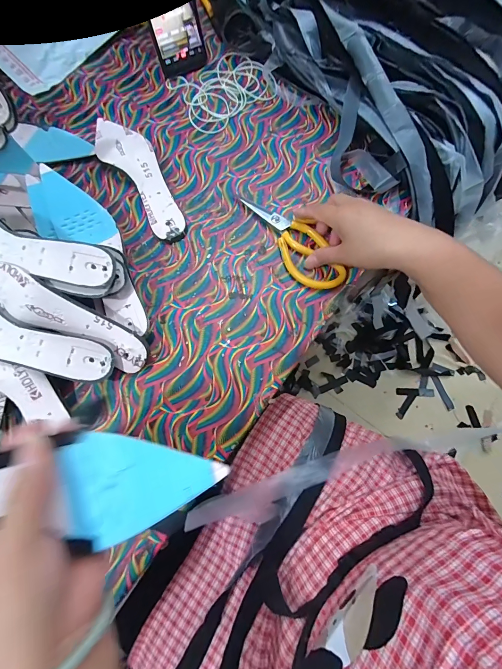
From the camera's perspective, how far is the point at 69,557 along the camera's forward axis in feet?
0.622

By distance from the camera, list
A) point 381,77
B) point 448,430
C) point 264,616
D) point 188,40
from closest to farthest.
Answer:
point 264,616
point 381,77
point 188,40
point 448,430

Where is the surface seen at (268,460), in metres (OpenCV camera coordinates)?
(0.023, 0.161, 0.392)

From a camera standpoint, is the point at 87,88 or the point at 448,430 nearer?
the point at 87,88

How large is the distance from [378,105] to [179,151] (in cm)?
28.4

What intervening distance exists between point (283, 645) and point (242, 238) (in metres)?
0.457

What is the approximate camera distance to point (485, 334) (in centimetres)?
30.9

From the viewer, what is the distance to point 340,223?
0.342 m

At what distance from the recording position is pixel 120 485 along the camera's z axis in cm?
20.3

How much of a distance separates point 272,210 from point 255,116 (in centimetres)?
17.9

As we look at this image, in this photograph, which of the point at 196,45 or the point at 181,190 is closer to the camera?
the point at 181,190

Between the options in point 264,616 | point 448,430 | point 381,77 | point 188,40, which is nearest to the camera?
point 264,616

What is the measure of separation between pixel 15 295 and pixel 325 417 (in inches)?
15.88

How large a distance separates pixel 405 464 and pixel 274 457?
0.589 ft

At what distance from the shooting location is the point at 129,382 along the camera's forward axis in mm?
360

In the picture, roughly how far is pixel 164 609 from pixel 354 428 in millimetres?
338

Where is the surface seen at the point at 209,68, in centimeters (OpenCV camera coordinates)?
(-6.9, -44.2, 50.9)

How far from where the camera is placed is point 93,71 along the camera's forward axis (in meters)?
0.506

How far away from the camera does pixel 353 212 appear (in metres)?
0.334

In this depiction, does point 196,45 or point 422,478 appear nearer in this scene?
point 422,478

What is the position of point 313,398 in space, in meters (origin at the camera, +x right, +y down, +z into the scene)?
(0.209, 0.213, 1.016)

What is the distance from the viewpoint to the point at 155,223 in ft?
1.356

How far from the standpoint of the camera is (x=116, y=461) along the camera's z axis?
0.677ft
